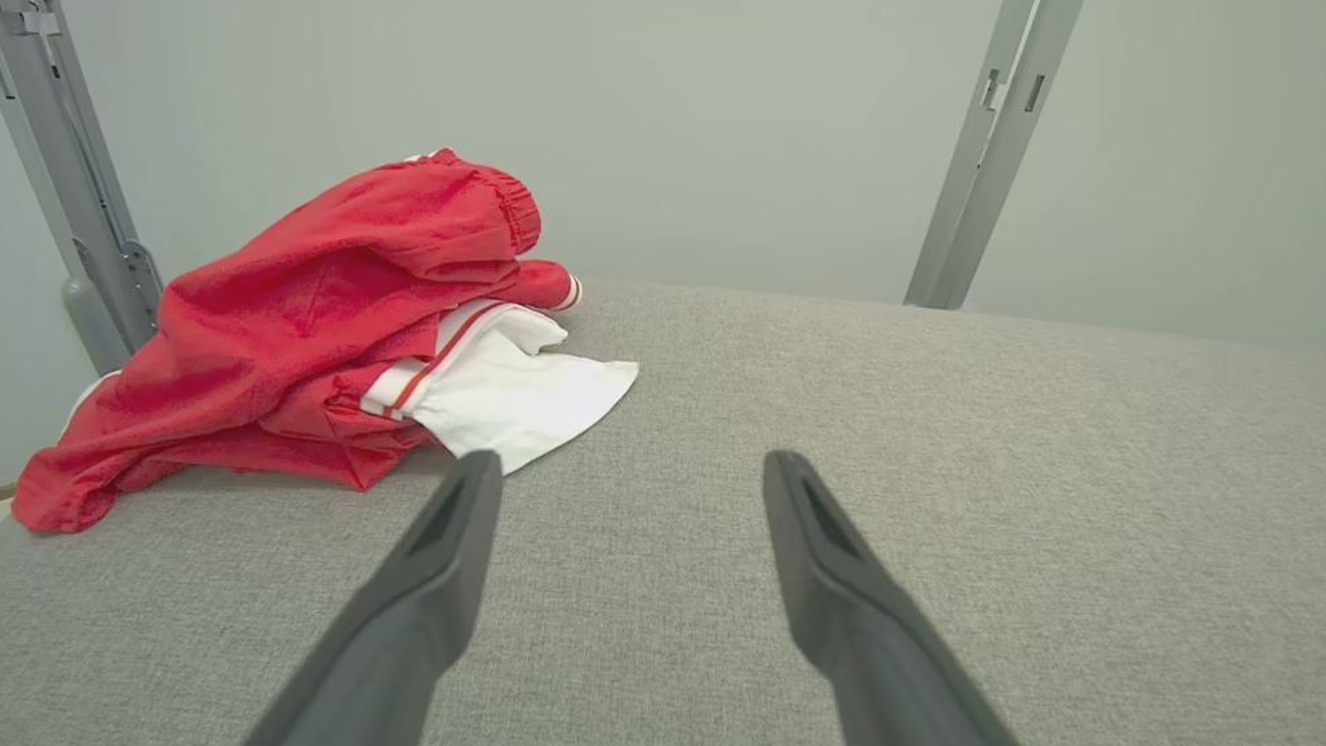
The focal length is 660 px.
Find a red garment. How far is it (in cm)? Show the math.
Position in the image: (294, 317)
Opposite edges: (27, 525), (539, 227)
Apparent size = sqrt((539 - 27)**2 + (525 - 227)**2) = 592 px
Actual size ~ 26.9 cm
Depth = focal length * actual size / apparent size = 660 * 26.9 / 592 = 30.0 cm
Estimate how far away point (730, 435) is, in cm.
33.4
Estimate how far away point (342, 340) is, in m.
0.27
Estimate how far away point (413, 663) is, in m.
0.07
